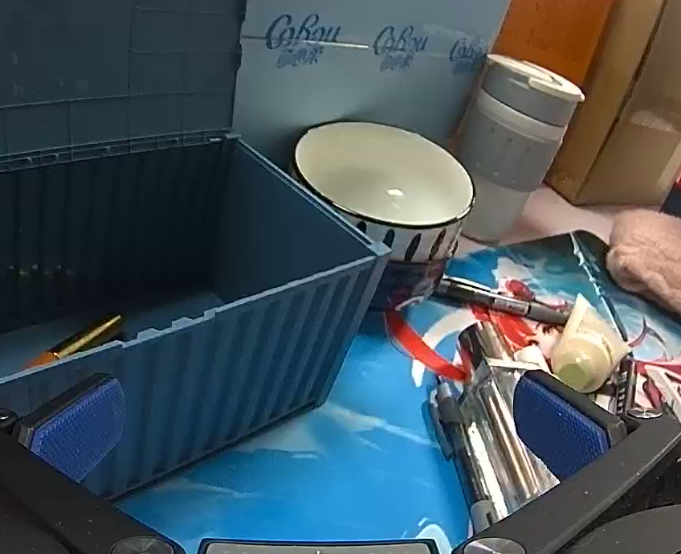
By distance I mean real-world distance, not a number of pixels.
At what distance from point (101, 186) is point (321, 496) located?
0.166 m

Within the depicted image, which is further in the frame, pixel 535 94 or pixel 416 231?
pixel 535 94

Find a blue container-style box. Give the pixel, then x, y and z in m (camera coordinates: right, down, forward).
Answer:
[95,289], at (-0.120, 0.007, 0.279)

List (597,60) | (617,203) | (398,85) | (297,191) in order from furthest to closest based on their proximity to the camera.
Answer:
(617,203), (597,60), (398,85), (297,191)

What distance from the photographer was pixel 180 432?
0.213m

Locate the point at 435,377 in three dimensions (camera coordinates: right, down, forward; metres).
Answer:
(0.054, 0.057, 0.335)

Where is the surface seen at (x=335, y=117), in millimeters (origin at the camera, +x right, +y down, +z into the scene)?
(-3, -101, 372)

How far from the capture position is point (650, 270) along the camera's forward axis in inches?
19.52

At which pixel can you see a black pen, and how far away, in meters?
(495, 301), 0.411 meters

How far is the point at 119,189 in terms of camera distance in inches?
10.06

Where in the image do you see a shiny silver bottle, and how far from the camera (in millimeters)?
[495, 433], 276 millimeters

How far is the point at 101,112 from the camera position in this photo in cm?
23.2

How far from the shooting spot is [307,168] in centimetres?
33.2

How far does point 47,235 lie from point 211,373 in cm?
10.6

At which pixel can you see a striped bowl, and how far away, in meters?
(383, 184), 0.347 meters

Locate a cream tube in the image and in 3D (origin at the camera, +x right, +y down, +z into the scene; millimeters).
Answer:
[580, 349], at (146, 46, 345)

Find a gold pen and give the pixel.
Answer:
(79, 338)

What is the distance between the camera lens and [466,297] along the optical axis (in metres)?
0.407

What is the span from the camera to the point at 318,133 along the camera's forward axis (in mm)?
360

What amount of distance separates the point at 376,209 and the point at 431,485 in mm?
146

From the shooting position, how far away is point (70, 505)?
71 mm

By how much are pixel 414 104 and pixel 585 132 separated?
30.0cm

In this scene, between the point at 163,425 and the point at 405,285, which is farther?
the point at 405,285
